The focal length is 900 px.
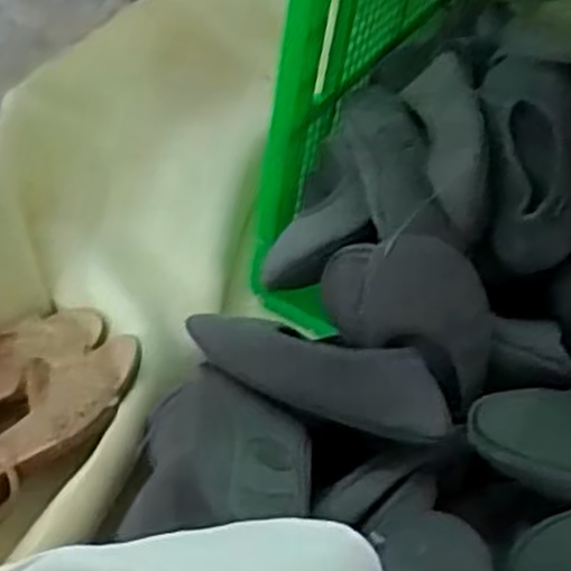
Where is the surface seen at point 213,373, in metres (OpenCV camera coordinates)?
(-0.061, 0.074, 0.756)

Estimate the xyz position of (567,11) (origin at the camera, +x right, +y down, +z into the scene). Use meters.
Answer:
(0.259, -0.252, 0.858)

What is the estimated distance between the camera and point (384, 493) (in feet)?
2.287

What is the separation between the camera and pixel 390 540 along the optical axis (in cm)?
63.3

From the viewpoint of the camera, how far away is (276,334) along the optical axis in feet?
2.448

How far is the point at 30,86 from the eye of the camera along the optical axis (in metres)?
1.125

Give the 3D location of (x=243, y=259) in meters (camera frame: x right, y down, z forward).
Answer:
(-0.048, -0.030, 1.038)

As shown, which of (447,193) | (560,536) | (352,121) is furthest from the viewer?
(352,121)

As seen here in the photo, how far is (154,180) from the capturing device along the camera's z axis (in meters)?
1.146

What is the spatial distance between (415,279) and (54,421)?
1.137 ft

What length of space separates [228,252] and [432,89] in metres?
0.310

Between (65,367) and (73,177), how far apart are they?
1.237 feet

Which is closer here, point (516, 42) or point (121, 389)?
point (121, 389)

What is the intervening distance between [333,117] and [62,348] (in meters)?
0.357

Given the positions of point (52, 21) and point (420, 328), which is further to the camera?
point (52, 21)

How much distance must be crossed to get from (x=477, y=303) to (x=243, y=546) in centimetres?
41.0

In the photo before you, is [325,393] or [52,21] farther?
[52,21]

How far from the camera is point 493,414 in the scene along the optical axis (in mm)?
708

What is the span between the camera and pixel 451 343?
759mm

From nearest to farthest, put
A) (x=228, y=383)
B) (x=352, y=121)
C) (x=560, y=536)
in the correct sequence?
(x=560, y=536)
(x=228, y=383)
(x=352, y=121)

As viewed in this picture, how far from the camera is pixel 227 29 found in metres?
1.416

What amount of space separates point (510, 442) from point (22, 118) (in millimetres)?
730

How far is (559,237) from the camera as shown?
787 millimetres
